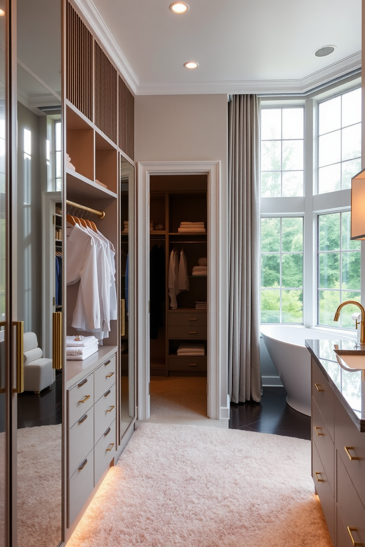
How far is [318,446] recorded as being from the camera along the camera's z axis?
7.13 ft

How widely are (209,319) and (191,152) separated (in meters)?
1.52

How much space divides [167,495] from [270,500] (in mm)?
610

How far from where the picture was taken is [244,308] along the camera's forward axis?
400 centimetres

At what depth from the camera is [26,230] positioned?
152cm

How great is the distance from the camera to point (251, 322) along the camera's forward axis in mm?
4016

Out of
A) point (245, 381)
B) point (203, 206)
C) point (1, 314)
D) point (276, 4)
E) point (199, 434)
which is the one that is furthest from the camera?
point (203, 206)

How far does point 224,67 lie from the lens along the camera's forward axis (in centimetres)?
327

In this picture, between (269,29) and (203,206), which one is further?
(203,206)

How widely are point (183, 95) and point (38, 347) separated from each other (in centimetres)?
282

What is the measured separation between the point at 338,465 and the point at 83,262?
1.80 m

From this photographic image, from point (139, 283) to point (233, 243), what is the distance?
1.07 m

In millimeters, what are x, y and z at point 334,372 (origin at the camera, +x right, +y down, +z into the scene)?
(644, 419, 1686)

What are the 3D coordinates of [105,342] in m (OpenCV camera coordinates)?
(-0.57, 0.52, 2.97)

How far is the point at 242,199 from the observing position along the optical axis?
4.01m

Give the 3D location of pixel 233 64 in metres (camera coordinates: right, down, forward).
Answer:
(0.42, -1.70, 3.23)

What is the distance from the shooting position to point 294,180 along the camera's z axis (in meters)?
4.42

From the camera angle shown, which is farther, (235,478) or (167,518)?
(235,478)

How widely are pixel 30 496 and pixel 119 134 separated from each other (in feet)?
8.17

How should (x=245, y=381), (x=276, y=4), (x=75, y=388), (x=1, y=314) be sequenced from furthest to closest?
(x=245, y=381) → (x=276, y=4) → (x=75, y=388) → (x=1, y=314)

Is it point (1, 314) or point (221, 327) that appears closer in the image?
point (1, 314)

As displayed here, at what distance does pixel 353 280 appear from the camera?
3.95m

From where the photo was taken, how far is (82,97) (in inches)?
89.3
